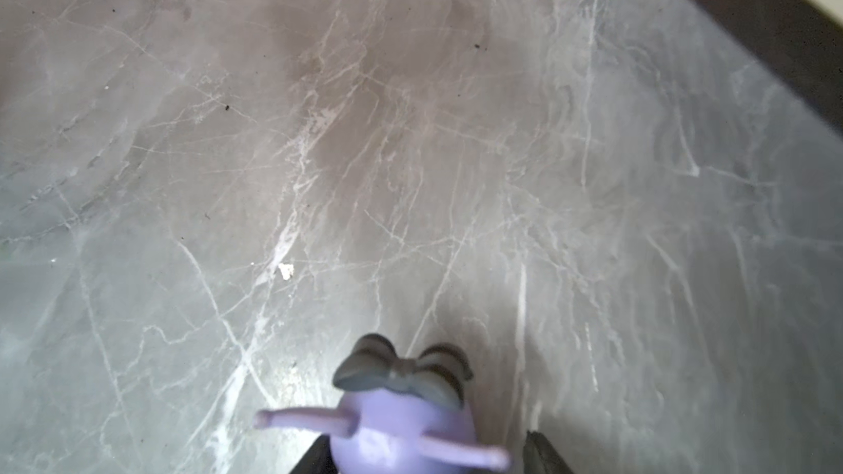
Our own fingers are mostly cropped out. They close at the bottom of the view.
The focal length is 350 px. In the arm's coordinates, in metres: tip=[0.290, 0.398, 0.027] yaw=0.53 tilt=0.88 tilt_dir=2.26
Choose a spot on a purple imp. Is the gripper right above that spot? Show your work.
Purple imp: pixel (401, 462)
Going straight down, the gripper lands at: (425, 450)
Offset right in the image ≈ -0.001 m
Offset up in the image ≈ 0.000 m
Image right, in the arm's axes = (cos(yaw), sin(yaw)) = (cos(0.53), sin(0.53)) = (0.863, 0.506)
Image up, in the arm's axes = (-sin(yaw), cos(yaw)) = (-0.506, 0.863)
Move = offset right × image right + offset up × image up = -0.001 × (0.863, 0.506) + 0.000 × (-0.506, 0.863) = (-0.001, -0.001) m
New position = tip + move = (0.290, 0.398) + (-0.001, -0.001) = (0.289, 0.397) m
Length of the move = √((-0.001)² + (-0.001)²) = 0.001 m
Lined up (within 0.02 m)? 0.001 < 0.02, so yes
